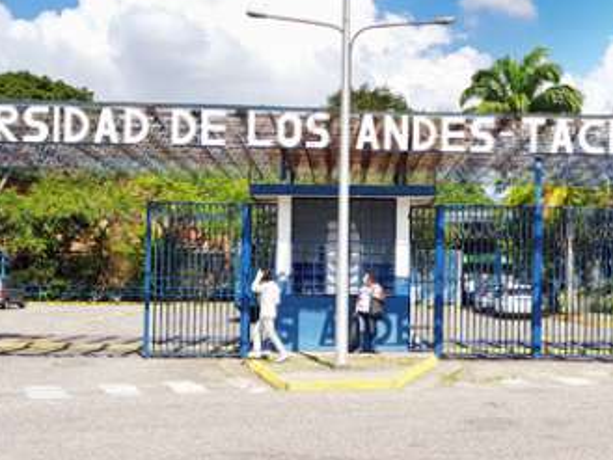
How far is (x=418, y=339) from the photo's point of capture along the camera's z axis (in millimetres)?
21294

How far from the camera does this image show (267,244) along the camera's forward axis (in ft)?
69.8

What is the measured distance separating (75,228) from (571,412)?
135 feet

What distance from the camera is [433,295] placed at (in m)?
20.6

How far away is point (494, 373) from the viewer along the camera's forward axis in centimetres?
1739

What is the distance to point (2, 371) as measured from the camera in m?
17.6

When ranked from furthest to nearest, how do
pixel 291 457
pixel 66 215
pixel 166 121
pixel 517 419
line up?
pixel 66 215 > pixel 166 121 > pixel 517 419 > pixel 291 457

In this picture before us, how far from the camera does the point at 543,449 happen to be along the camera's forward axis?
9.27m

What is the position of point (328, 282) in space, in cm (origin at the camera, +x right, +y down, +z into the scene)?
(45, 104, 2055)

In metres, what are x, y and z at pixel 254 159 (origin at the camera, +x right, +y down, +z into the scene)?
(-1.06, -1.45, 21.44)

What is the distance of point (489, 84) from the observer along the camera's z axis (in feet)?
149

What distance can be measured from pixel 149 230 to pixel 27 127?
9.22 ft

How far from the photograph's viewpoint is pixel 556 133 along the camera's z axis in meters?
18.0

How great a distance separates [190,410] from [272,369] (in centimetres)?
438

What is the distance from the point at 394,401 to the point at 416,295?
7510mm

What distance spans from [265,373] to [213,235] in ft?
16.8

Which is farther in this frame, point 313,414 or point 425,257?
point 425,257

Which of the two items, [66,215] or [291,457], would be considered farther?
[66,215]

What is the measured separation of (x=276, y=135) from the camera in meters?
18.1

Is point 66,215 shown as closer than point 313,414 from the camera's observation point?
No

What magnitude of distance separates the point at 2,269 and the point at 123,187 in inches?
294

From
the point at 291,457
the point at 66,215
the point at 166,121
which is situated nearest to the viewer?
the point at 291,457

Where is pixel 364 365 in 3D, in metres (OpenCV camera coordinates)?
(0.96, 2.26, 17.09)
